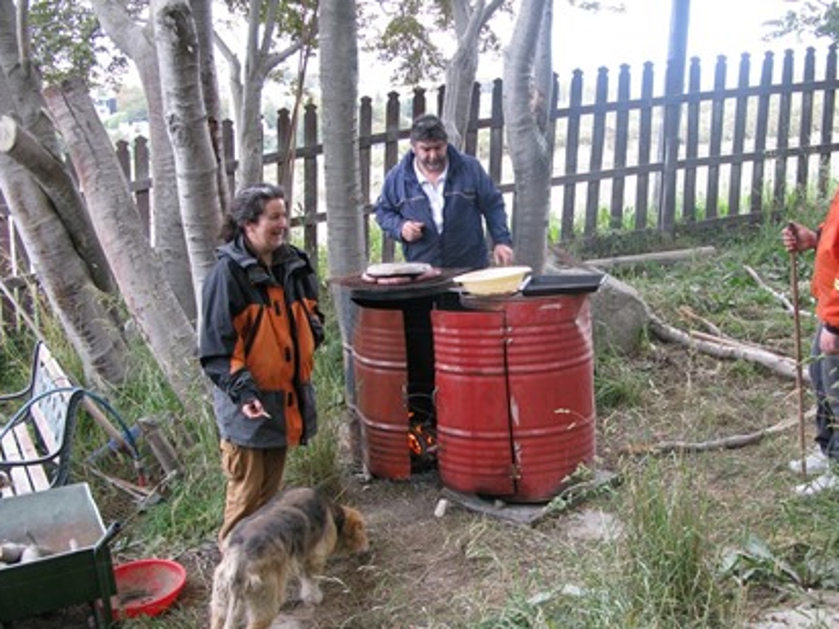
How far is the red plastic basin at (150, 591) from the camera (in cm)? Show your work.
Endpoints: (114, 578), (186, 578)
Physical size ≈ 35.9 cm
Size in pixels = 186 - 114 = 72 px
Focal length ≈ 1010 px
Distance from the camera = focal length * physical size / size in pixels = 1010 * 35.9 / 72 = 503.6 cm
